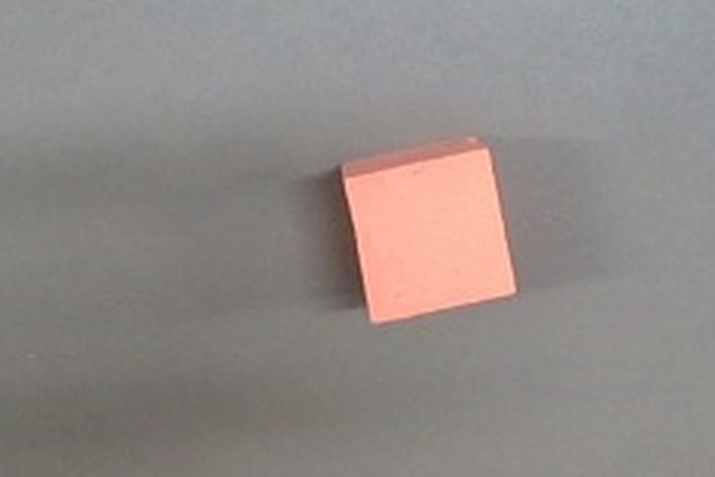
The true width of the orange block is six centimetres.
